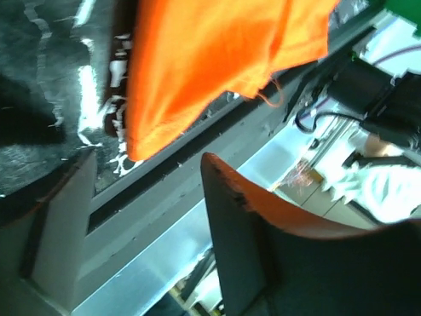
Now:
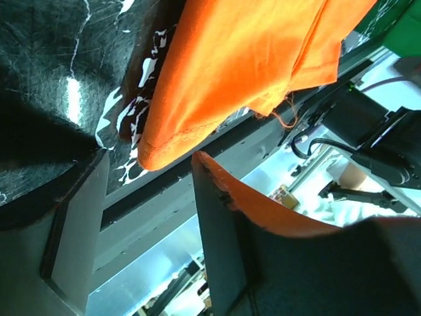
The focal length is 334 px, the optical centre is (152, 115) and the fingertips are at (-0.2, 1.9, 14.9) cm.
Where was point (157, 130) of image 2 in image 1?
[136, 125]
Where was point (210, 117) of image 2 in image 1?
[189, 106]
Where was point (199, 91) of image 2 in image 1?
[173, 84]
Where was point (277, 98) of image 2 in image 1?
[259, 79]
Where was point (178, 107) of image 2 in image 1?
[154, 101]
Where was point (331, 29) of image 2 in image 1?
[311, 4]
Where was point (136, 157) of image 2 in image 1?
[126, 149]
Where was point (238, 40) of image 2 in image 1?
[206, 31]
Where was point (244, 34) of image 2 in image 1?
[211, 24]
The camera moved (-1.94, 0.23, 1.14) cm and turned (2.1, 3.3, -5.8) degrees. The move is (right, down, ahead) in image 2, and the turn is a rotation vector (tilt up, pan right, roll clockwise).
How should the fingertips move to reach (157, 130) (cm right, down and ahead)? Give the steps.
Match in image 1: (136, 125)
Lens distortion: small
Corrected for the turn = (136, 125) rotated by (-2.1, -3.3, 5.8) degrees = (115, 135)
Parallax in x = 115 - 157 = -42 px
Pixels from centre = 115 - 152 = -37 px
Depth = (focal length * move right - pixels from centre * move ahead) / parallax = (334 * (-1.94) - (-37) * 1.14) / (-42) = (-647.96 - (-42.18)) / (-42) = -605.78 / (-42) = 14.4 cm
Right of the camera = (x - centre x) * depth / focal length = (157 - 152) * 14.4 / 334 = 0.2 cm
Down from the camera = (y - centre y) * depth / focal length = (130 - 115) * 14.4 / 334 = 0.6 cm
Offset = (right, down, depth) - fingertips = (0.2, 0.6, 14.4) - (-0.2, 1.9, 14.9) = (0.4, -1.3, -0.5) cm
Between the fingers? maybe
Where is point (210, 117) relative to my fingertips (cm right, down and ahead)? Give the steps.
Match in image 1: (189, 106)
Lens distortion: small
Corrected for the turn = (189, 106) rotated by (-2.1, -3.3, 5.8) degrees = (170, 121)
Parallax in x = 170 - 210 = -40 px
Pixels from centre = 170 - 152 = 18 px
Depth = (focal length * move right - pixels from centre * move ahead) / parallax = (334 * (-1.94) - 18 * 1.14) / (-40) = (-647.96 - 20.52) / (-40) = -668.48 / (-40) = 16.7 cm
Right of the camera = (x - centre x) * depth / focal length = (210 - 152) * 16.7 / 334 = 2.9 cm
Down from the camera = (y - centre y) * depth / focal length = (117 - 115) * 16.7 / 334 = 0.1 cm
Offset = (right, down, depth) - fingertips = (2.9, 0.1, 16.7) - (-0.2, 1.9, 14.9) = (3.1, -1.8, 1.8) cm
Between the fingers? no
